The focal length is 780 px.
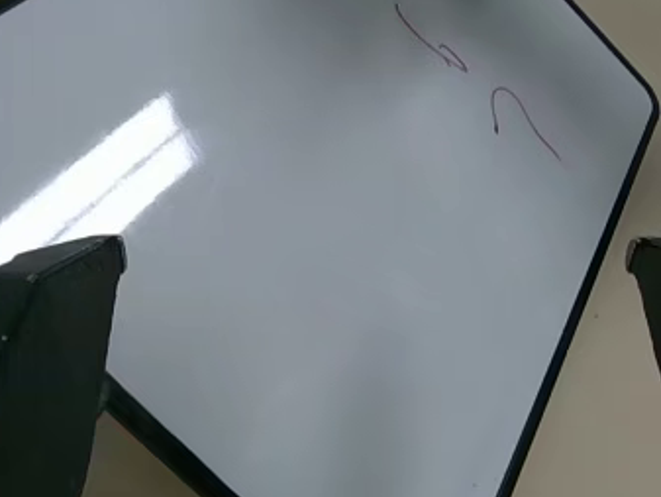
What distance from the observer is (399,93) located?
26.6 centimetres

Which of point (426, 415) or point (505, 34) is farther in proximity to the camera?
point (505, 34)

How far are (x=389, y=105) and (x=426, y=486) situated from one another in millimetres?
124

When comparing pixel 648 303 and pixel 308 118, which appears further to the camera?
pixel 308 118

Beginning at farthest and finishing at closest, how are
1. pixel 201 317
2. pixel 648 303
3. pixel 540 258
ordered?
pixel 540 258, pixel 201 317, pixel 648 303

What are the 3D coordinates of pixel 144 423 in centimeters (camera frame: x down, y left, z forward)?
(3.9, 4.2, 17.4)

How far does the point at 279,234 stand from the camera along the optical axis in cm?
22.1

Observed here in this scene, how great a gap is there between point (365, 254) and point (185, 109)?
7.1 centimetres

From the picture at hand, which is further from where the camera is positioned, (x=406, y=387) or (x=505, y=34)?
(x=505, y=34)

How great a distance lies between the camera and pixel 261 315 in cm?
21.0

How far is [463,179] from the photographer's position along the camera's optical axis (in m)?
0.28

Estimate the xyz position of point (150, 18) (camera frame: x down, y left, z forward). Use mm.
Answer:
(-65, 51, 211)

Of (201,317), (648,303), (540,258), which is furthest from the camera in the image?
(540,258)

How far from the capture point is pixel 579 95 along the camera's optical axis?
335mm

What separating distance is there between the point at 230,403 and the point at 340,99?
107 mm

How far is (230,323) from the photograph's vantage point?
0.20 metres

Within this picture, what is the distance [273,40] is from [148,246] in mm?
83

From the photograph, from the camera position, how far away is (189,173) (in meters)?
0.21

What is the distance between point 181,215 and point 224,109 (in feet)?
0.12

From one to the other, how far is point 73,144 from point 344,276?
0.09m

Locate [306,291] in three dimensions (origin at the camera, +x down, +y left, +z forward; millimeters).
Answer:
(12, 7, 221)

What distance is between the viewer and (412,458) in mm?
228

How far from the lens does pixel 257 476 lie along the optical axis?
19.5cm
